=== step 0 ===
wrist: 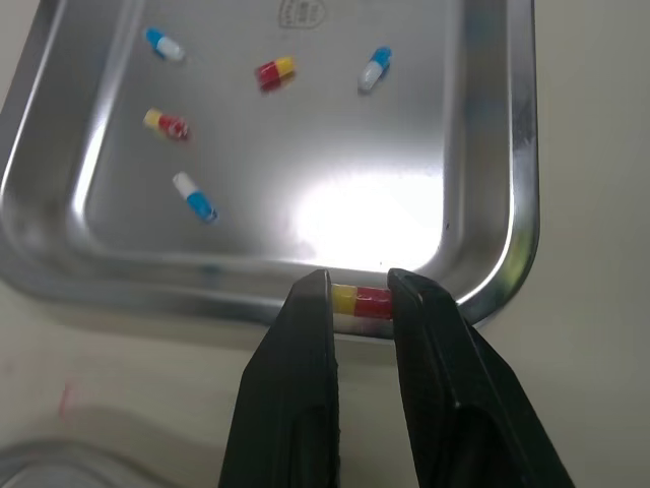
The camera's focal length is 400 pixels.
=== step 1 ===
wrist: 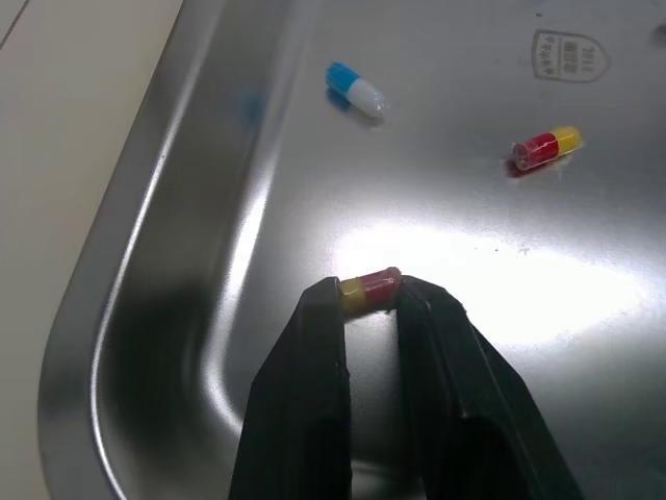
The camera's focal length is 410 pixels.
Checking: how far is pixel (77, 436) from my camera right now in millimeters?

Around 77mm

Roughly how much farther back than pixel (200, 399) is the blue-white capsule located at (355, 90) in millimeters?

Around 24mm

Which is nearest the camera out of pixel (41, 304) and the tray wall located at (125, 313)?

The tray wall located at (125, 313)

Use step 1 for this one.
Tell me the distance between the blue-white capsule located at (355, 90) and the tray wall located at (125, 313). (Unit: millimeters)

Around 86mm

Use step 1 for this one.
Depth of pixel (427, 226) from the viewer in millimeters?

Around 113mm

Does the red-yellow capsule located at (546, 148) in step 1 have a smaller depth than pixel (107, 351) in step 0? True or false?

True

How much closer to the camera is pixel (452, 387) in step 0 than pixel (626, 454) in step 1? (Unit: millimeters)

31mm

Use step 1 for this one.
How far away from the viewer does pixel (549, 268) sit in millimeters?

Around 107mm

